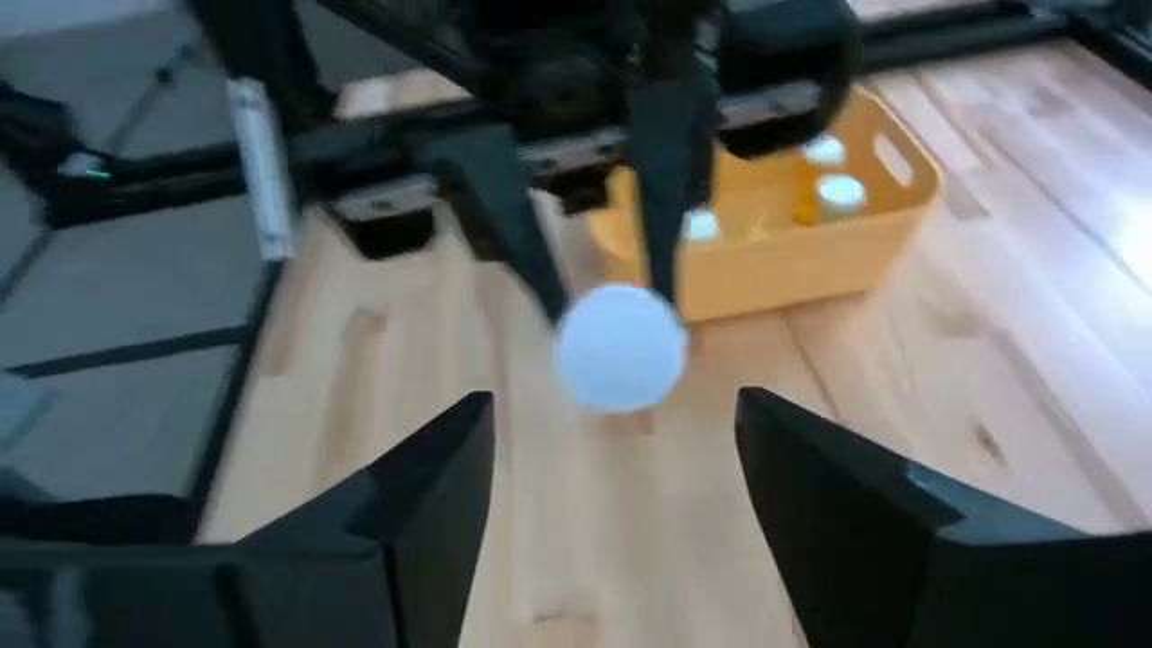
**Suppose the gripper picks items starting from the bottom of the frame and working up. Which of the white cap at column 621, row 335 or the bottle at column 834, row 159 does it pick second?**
the bottle

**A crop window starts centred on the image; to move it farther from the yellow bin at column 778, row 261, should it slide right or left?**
left

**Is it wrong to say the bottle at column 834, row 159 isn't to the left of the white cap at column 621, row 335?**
no

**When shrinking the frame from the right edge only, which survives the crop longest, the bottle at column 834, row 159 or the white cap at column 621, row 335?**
the white cap

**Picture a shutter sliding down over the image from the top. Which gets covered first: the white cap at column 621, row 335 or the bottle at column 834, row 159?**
the bottle

